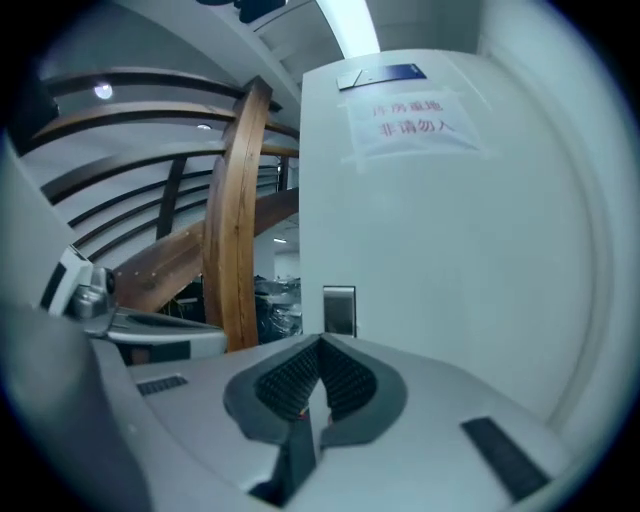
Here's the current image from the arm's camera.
What's the distance to the point at x=453, y=291 from the camera position (millimetres)? No need to be exact.

218 mm

is the point at x=365, y=183 more distant from the lens than the point at x=274, y=182
Yes or no?

no

Give me the range from the camera to the point at x=295, y=287. Use millimetres. No need to be exact.

1068 mm

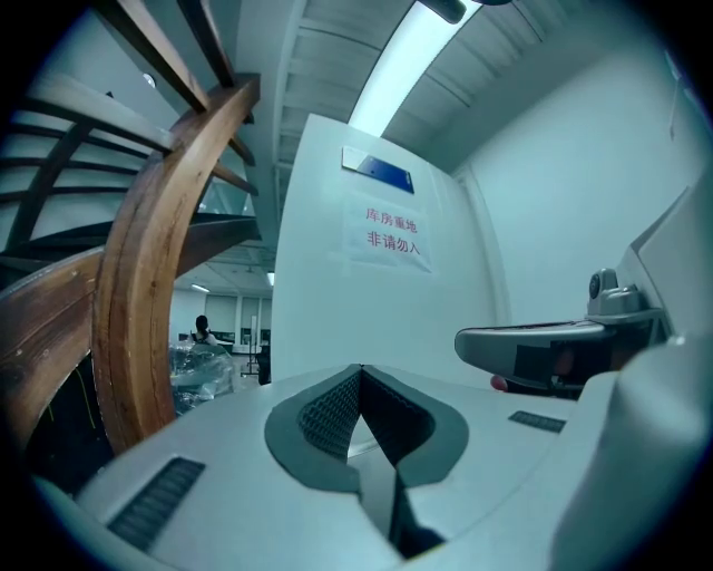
What's the distance to the point at x=365, y=361 from the camera position (millimetres)? No need to be exact.

355 mm

is the point at x=250, y=270 more distant from the lens than the point at x=321, y=328
Yes or no?

yes

Give me the range from the camera to the point at x=426, y=146. Use millimetres. No need to be exact.

1044 mm

